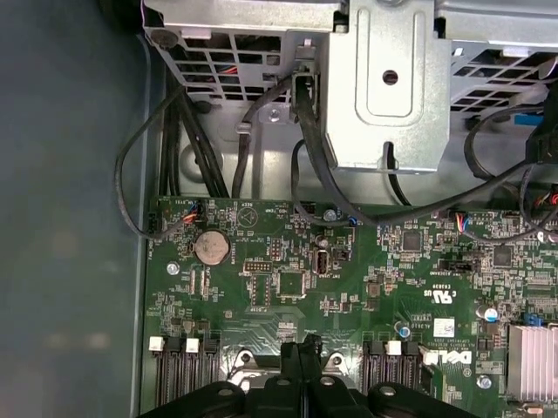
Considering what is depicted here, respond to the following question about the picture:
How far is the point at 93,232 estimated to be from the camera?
15.3cm

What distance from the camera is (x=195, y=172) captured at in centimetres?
22.9

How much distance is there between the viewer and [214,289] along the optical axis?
212 millimetres

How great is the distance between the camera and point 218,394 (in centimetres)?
9.9

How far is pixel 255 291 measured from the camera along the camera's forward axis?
21.3 centimetres

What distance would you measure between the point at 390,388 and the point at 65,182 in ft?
0.447

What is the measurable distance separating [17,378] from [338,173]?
19.0 cm

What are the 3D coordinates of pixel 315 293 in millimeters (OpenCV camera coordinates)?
(23, 50, 214)

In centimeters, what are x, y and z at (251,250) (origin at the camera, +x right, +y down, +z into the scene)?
(-1.6, 2.3, 21.3)

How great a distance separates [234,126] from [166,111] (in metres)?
0.045

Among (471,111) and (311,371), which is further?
(471,111)

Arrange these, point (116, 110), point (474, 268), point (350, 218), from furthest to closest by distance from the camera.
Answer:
1. point (474, 268)
2. point (350, 218)
3. point (116, 110)

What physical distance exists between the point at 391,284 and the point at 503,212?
0.085 m

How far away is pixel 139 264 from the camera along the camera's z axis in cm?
20.5

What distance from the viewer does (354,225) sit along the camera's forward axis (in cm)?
19.9

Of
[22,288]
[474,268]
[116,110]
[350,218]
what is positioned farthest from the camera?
[474,268]

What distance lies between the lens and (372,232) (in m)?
0.216

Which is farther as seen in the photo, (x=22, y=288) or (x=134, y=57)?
(x=134, y=57)

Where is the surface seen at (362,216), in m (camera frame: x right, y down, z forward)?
(0.045, 0.001, 0.183)

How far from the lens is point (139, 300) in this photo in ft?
0.683

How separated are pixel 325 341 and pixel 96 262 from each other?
0.451 feet

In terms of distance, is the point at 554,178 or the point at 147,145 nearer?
the point at 147,145

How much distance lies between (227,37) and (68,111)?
0.070 meters
